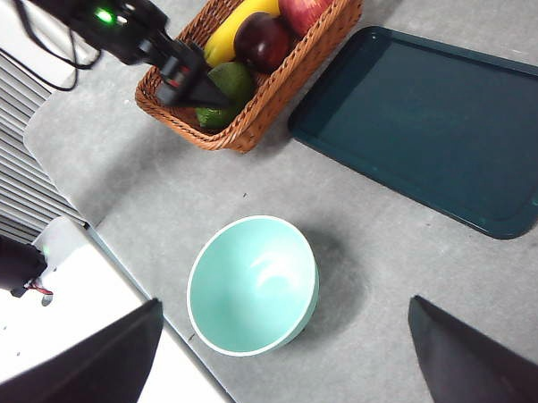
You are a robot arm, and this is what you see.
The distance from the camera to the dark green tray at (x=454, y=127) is 38.1 centimetres.
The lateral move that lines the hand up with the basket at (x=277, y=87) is 0.9 centimetres to the left.
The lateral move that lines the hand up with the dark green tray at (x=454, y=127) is 15.8 centimetres to the right.
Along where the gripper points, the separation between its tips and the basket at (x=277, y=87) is 33.2 centimetres.
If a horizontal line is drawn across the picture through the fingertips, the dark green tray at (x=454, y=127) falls above it.
